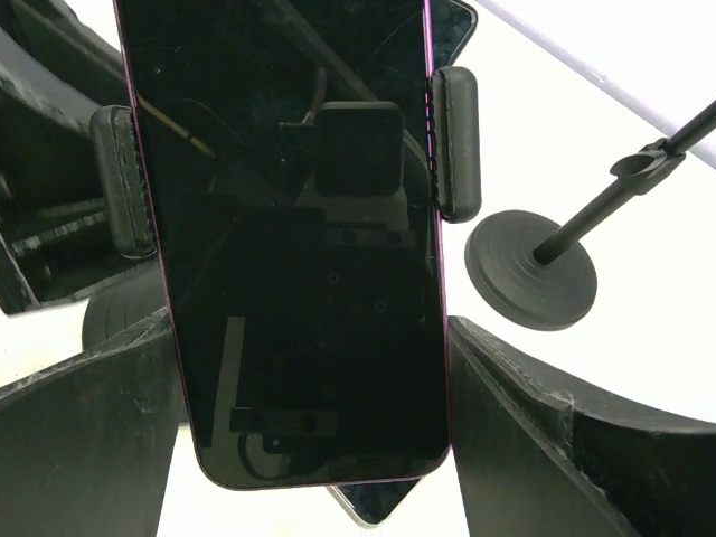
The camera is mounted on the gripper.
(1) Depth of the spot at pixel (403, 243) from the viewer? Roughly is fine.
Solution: Approximately 12 cm
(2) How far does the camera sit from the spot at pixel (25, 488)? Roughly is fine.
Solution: Approximately 6 cm
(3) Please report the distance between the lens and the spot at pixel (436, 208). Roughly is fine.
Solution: Approximately 12 cm
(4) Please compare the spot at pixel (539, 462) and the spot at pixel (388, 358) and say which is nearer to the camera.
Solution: The spot at pixel (539, 462)
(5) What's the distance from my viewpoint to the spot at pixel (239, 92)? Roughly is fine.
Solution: Approximately 11 cm
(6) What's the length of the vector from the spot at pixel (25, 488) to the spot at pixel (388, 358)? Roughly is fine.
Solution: Approximately 8 cm
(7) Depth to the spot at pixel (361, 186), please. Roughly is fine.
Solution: Approximately 11 cm
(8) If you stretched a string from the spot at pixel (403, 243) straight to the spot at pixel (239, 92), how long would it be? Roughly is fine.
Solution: Approximately 5 cm
